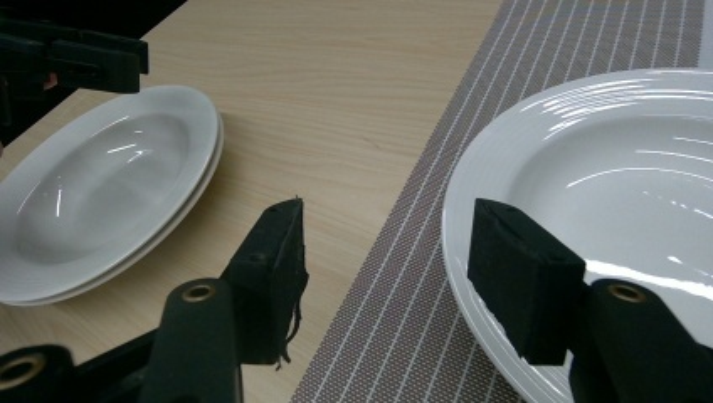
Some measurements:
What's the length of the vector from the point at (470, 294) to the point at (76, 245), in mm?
307 mm.

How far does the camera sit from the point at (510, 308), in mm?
81 mm.

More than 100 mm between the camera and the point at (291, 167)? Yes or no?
Yes.

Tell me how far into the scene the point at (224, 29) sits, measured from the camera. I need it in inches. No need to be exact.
19 in.

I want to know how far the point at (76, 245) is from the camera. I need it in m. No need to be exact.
0.29 m.

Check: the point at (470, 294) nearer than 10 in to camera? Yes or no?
Yes.

